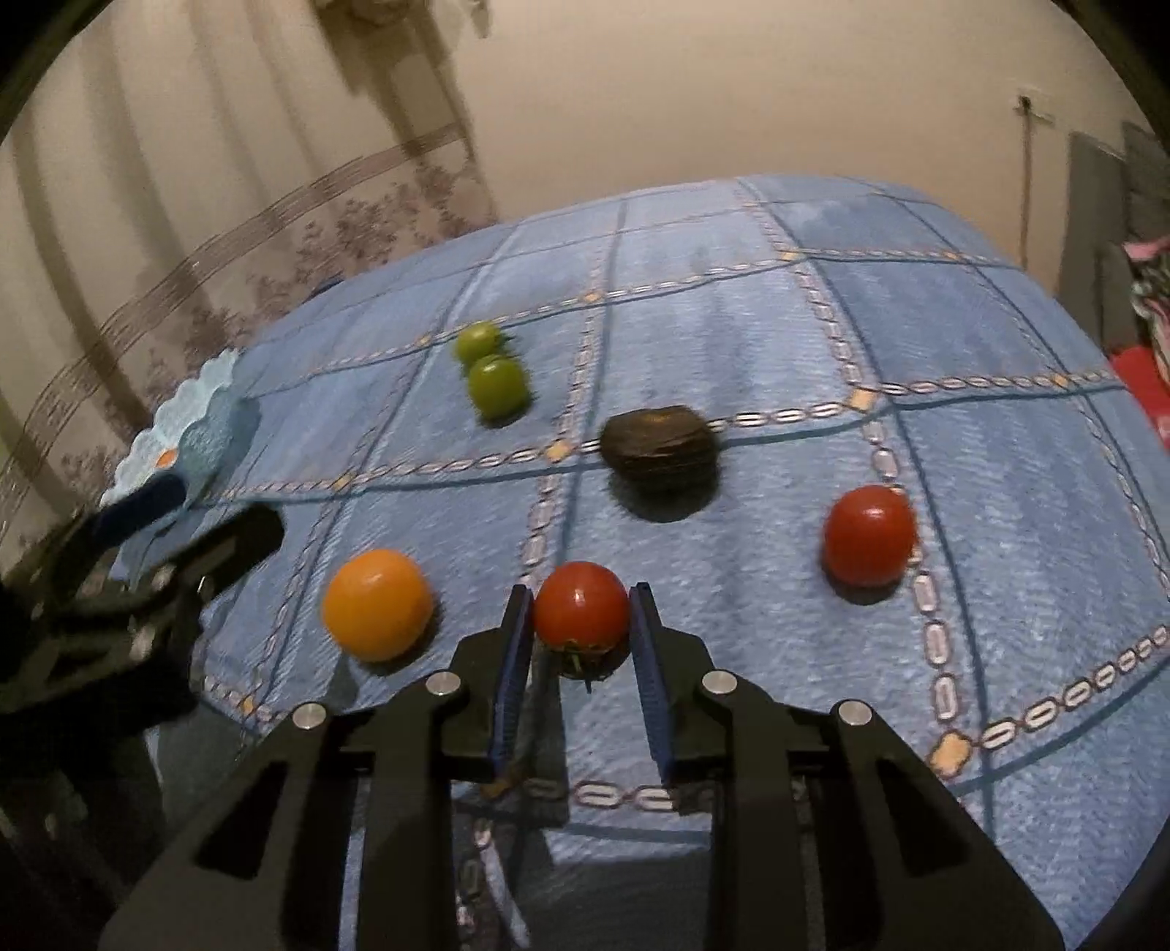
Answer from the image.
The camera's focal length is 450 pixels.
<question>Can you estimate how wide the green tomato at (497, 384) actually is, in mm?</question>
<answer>About 28 mm.</answer>
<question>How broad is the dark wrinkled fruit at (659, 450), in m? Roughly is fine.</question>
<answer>About 0.04 m.</answer>
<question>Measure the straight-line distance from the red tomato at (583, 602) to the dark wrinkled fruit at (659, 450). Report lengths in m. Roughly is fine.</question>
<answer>About 0.05 m.</answer>
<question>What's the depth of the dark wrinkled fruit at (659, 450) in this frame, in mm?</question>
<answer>About 139 mm.</answer>
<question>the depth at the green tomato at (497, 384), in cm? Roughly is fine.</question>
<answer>About 20 cm.</answer>
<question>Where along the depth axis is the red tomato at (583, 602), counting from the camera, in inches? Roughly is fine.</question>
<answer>About 4 in.</answer>
